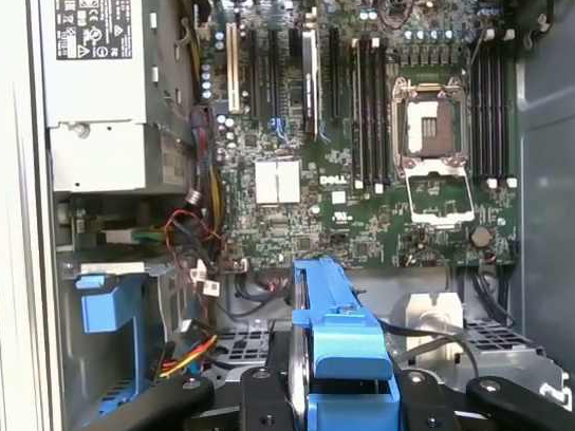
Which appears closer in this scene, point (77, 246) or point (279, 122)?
point (77, 246)

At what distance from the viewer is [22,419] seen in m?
0.450

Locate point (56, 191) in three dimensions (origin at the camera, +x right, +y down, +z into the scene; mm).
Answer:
(-158, -16, 287)

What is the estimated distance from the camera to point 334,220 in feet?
1.446

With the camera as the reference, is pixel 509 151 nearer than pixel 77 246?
No

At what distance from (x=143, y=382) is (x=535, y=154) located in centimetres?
42.3

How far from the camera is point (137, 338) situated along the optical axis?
1.105 ft

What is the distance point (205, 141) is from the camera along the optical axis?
0.364 metres

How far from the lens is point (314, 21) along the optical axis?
0.373 metres

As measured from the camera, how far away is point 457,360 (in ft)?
1.168

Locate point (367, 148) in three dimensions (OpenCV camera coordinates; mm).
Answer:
(83, -70, 436)

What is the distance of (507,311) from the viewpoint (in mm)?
461

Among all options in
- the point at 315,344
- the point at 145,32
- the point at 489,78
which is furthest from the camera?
the point at 489,78

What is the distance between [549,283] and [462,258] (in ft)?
0.276

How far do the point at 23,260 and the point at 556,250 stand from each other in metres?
0.543

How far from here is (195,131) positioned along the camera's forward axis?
36.3 cm

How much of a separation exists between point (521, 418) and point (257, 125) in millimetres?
381

